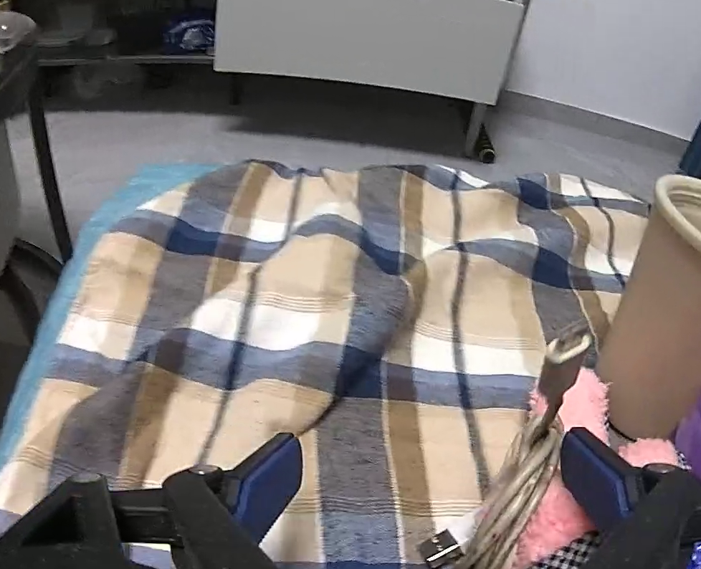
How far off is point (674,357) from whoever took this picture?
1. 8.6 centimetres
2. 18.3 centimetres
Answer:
2
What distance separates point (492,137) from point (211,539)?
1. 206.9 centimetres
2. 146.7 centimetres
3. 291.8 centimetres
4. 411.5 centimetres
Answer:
2
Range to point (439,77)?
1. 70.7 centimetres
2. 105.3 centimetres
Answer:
2
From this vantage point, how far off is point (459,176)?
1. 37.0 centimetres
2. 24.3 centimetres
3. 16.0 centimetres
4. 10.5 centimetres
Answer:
1
